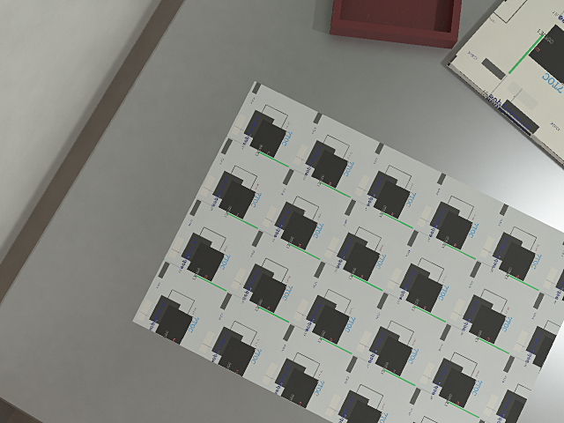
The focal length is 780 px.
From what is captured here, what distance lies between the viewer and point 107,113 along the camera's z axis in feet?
2.272

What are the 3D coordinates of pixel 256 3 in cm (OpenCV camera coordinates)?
(-2.0, -16.5, 62.3)

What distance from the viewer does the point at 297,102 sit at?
0.616 metres

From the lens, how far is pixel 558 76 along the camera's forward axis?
23.96 inches

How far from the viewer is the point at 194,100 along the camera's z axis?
617mm

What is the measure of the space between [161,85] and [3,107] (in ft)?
0.496

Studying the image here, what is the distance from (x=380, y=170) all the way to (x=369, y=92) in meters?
0.063

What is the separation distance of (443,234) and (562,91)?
0.145 m

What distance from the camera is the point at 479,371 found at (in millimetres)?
599

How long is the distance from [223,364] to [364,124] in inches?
8.50

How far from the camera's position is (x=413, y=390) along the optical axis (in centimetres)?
59.8

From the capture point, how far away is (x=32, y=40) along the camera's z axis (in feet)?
1.576

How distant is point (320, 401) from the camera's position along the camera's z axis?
23.52 inches

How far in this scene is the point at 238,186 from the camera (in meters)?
0.611

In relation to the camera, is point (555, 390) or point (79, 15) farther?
point (555, 390)

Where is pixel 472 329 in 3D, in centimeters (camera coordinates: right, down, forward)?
(14.7, 9.0, 60.2)

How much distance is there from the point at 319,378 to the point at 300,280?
0.076 meters

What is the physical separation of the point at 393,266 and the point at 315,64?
0.170 m

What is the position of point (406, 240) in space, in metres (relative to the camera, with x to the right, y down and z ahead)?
(0.097, 0.022, 0.608)

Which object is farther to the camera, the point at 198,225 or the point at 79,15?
the point at 198,225
